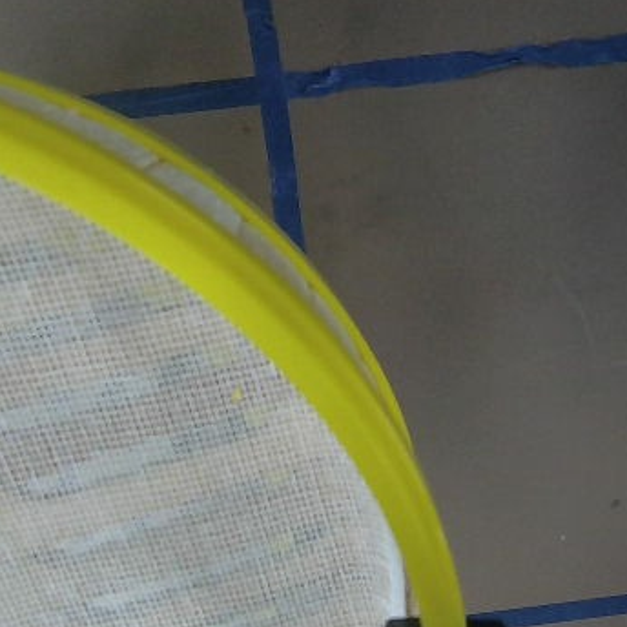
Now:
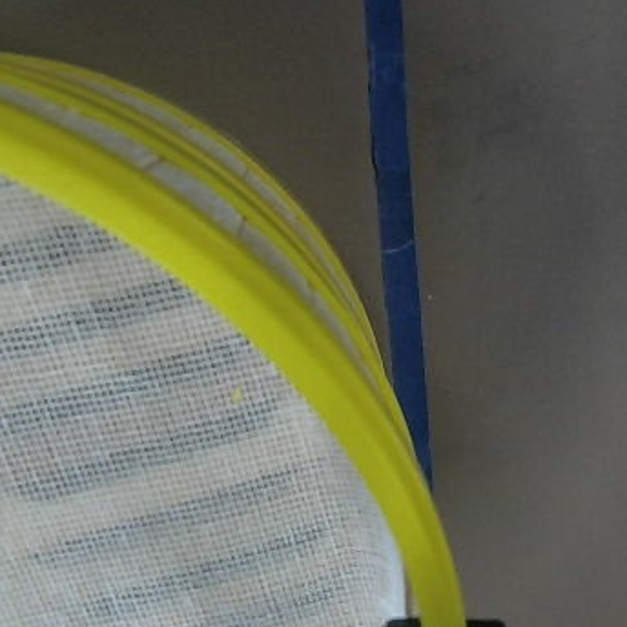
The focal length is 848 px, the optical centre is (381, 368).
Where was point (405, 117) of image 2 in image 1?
[299, 216]
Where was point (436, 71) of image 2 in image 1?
[320, 184]
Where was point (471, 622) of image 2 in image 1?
on the gripper
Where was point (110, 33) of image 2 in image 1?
hidden
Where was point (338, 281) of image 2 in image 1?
hidden
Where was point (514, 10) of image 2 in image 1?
[374, 139]
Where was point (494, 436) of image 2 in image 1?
hidden
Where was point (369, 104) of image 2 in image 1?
[272, 208]
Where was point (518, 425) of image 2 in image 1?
hidden
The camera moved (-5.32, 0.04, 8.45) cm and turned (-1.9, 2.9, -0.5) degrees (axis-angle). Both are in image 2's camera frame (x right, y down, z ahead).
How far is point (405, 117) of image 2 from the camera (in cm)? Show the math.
Match in image 1: (299, 216)
Lens distortion: small
Without the rotation = (299, 216) rotated by (1.9, -2.9, 0.5) degrees = (256, 185)
Shift in x = 256 − 405 = -149 px
Pixels from centre = 256 − 381 = -125 px
Depth = (focal length × move right − pixels from centre × move ahead) ÷ shift = (848 × (-5.32) − (-125) × 8.45) ÷ (-149) = (-4511.36 − (-1056.25)) ÷ (-149) = -3455.11 ÷ (-149) = 23.2 cm
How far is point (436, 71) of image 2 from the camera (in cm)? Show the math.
Match in image 1: (320, 184)
Lens distortion: small
Without the rotation = (320, 184) rotated by (1.9, -2.9, 0.5) degrees = (278, 153)
Shift in x = 278 − 436 = -158 px
Pixels from centre = 278 − 381 = -103 px
Depth = (focal length × move right − pixels from centre × move ahead) ÷ shift = (848 × (-5.32) − (-103) × 8.45) ÷ (-158) = (-4511.36 − (-870.35)) ÷ (-158) = -3641.01 ÷ (-158) = 23.0 cm
